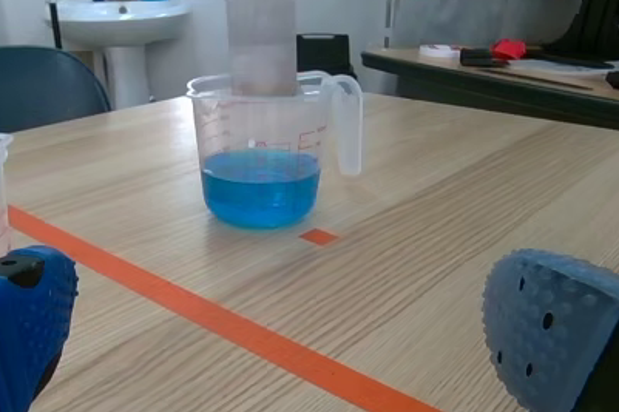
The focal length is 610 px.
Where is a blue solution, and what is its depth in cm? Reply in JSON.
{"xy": [257, 189], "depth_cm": 37.6}
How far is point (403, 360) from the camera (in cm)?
26.6
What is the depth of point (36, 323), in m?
0.105
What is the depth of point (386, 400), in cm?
24.3
